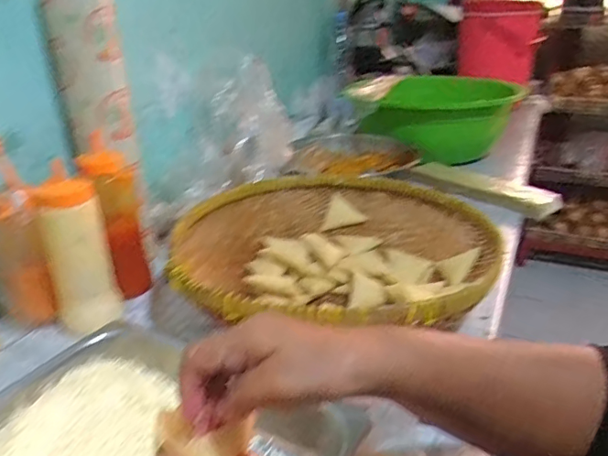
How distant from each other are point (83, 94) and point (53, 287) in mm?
267

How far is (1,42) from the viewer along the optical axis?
66.6 cm

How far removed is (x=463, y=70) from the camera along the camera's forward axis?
8.735ft

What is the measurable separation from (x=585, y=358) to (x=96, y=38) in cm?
68.2

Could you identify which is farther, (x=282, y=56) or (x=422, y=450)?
(x=282, y=56)

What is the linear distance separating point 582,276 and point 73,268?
85.38 inches

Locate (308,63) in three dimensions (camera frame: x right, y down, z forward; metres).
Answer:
(0.012, -0.458, 1.436)

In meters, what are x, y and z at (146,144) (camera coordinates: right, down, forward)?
(-0.299, -0.159, 0.983)

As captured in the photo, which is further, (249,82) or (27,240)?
(249,82)

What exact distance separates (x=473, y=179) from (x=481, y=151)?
0.453 meters

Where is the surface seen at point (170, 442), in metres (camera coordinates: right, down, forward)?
(-0.086, 0.139, 0.333)

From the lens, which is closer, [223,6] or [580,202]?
[223,6]

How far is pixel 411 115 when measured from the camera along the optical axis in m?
1.198

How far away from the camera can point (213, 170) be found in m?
0.972

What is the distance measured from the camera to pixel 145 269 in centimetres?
75.4

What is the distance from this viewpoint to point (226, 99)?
983 mm

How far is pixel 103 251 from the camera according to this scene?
2.132 feet

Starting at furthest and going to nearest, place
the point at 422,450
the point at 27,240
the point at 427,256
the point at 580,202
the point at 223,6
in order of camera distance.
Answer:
the point at 580,202
the point at 223,6
the point at 427,256
the point at 27,240
the point at 422,450

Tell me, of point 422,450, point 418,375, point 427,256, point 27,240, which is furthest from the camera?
point 427,256

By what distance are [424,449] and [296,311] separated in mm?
173

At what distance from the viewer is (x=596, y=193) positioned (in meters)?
2.113

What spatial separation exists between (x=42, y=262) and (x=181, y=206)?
36.0 centimetres

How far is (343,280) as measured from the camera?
0.732 meters
